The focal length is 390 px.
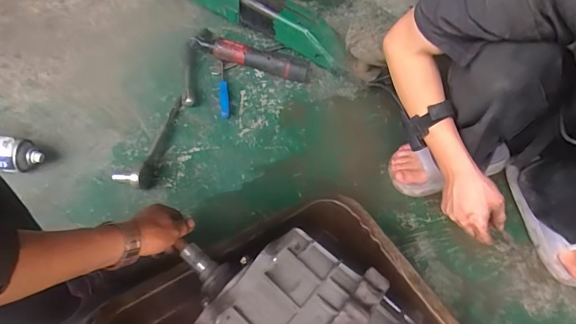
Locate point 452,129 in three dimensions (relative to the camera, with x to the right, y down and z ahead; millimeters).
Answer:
(245, -49, 579)

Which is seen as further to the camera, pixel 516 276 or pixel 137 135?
pixel 137 135

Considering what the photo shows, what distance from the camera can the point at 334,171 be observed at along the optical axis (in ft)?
2.600

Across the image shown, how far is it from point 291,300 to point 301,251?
0.065 meters

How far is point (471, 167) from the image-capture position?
56.4cm

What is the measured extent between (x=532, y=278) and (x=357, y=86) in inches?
20.64

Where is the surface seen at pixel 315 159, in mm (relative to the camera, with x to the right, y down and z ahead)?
(56, -4, 800)

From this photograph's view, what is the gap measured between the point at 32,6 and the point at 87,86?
304mm

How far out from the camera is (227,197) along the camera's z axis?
28.93 inches

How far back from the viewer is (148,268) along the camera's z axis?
1.872ft

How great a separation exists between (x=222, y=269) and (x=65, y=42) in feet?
2.530

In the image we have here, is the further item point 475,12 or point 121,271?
point 121,271

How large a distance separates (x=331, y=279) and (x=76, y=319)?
0.359 m

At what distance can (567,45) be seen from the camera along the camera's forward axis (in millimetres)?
402

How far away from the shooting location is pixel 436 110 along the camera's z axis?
0.571 meters

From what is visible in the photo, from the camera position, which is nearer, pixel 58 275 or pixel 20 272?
pixel 20 272

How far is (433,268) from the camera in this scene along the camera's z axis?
69.3cm

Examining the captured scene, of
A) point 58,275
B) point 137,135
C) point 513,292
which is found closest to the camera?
point 58,275

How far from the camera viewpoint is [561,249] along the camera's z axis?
2.228ft

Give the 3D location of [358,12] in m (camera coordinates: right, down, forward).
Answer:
(0.199, -0.419, 1.091)

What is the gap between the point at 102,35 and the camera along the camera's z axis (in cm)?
96.0

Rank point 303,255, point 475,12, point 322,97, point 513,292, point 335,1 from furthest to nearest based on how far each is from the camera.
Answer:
point 335,1 → point 322,97 → point 513,292 → point 303,255 → point 475,12
